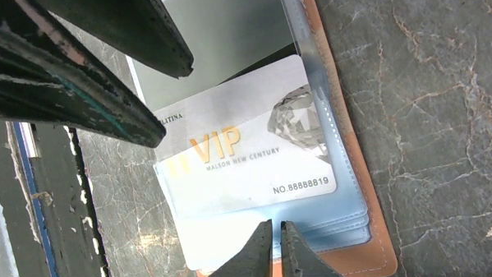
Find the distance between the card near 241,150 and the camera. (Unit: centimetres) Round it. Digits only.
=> 15
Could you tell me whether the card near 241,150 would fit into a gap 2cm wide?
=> no
